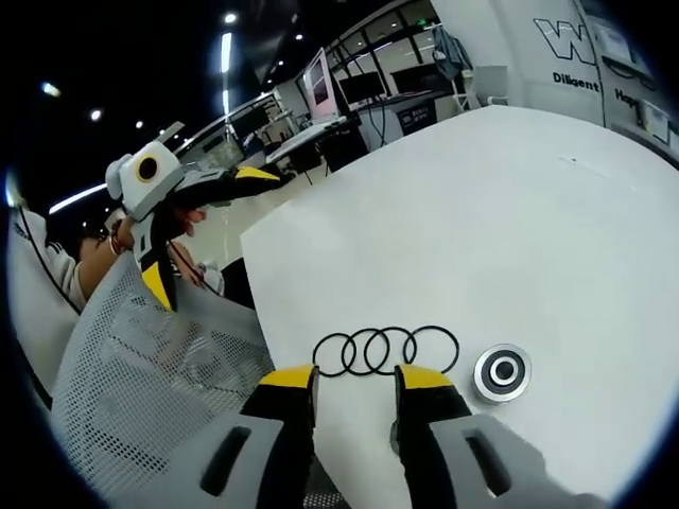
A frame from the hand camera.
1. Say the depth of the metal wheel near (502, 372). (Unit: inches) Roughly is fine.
4 inches.
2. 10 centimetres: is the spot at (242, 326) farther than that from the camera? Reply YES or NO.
YES.
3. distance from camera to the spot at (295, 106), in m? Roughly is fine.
4.20 metres.
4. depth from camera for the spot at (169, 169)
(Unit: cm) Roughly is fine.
17 centimetres.
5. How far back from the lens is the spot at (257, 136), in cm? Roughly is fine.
308 centimetres.
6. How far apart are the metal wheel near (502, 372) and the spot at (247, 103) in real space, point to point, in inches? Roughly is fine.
232 inches.
